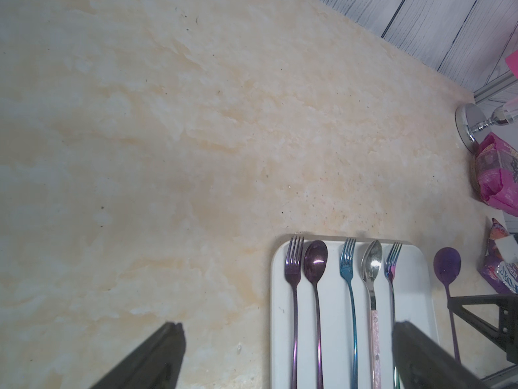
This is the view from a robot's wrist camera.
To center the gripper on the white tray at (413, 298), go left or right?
Right, that's it.
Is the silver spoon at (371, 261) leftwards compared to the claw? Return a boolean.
False
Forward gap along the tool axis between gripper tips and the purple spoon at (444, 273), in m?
Looks like 0.195 meters.
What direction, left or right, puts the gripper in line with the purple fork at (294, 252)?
Pretty sure it's right.
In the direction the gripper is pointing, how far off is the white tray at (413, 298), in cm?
19.5 centimeters ahead.
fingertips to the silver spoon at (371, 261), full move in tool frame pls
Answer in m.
In the gripper's own frame, the offset from the fingertips to the silver spoon at (371, 261) is 0.141 meters to the right, 0.144 meters down and 0.191 meters forward.
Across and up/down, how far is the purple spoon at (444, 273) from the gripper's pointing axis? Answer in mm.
Shift 262 millimeters to the right and 170 millimeters down.
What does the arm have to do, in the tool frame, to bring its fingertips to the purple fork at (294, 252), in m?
Measured from the fingertips in gripper coordinates, the purple fork at (294, 252) lies 0.023 meters to the right, 0.103 meters down and 0.161 meters forward.
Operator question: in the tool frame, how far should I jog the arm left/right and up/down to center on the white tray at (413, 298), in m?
Aligning the claw with the white tray at (413, 298) in the tool frame takes 0.228 meters to the right and 0.223 meters down.
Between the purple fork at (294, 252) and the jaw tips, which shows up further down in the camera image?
In the camera image, the jaw tips appear further down.
